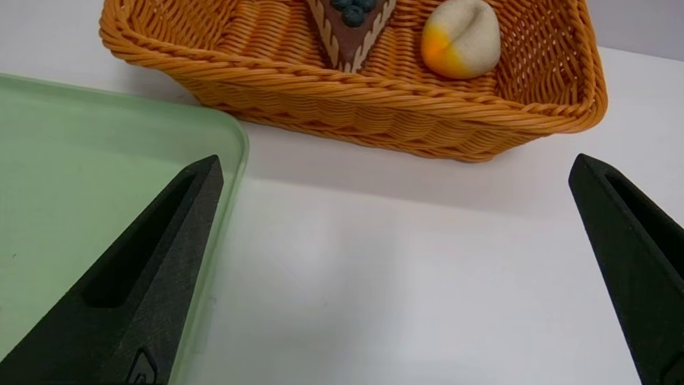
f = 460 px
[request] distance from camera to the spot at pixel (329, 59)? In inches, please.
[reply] 13.9 in
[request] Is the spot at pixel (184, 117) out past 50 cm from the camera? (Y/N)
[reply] N
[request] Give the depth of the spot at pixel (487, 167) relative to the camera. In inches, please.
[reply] 13.2 in
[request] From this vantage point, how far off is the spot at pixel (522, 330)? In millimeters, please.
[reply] 272 mm
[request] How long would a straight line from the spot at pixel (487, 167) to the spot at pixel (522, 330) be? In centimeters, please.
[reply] 12.0 cm
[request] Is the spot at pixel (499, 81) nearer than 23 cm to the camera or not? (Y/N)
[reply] N
